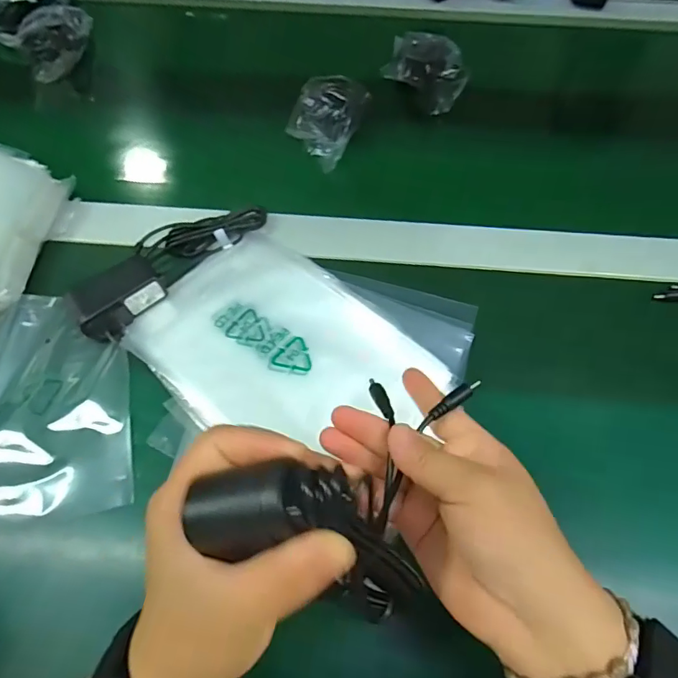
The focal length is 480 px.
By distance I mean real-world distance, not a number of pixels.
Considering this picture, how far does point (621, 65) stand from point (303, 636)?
4.141 ft

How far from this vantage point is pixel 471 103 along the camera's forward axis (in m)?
1.263

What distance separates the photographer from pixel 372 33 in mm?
754

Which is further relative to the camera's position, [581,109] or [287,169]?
[581,109]

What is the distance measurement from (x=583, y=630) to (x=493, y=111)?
1308 millimetres

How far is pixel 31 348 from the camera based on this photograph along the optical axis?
1.273 ft

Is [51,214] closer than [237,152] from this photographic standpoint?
Yes

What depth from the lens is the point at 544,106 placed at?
119.0 cm

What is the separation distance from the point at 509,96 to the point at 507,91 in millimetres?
14

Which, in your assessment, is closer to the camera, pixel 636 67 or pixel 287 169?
pixel 287 169

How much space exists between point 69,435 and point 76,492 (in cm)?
4.4

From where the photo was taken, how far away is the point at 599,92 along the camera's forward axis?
110.5 cm

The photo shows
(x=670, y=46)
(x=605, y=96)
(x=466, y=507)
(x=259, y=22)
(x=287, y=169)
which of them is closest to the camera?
(x=466, y=507)

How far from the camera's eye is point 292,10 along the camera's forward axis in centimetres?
71.7

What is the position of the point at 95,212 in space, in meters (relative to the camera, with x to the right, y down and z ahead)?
(-0.238, -0.124, 0.470)

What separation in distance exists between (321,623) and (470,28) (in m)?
1.318

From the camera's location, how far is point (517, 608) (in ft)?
0.659

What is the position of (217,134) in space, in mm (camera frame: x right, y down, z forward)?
(-197, -331, 779)

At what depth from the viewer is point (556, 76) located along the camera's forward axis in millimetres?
1153

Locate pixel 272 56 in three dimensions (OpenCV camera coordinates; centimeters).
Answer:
(-10.3, -43.9, 74.7)

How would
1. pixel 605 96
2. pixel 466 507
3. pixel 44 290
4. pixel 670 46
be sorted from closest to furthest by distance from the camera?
pixel 466 507 < pixel 44 290 < pixel 670 46 < pixel 605 96

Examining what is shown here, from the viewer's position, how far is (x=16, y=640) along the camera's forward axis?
0.309 meters

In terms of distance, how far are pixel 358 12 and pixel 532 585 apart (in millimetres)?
801
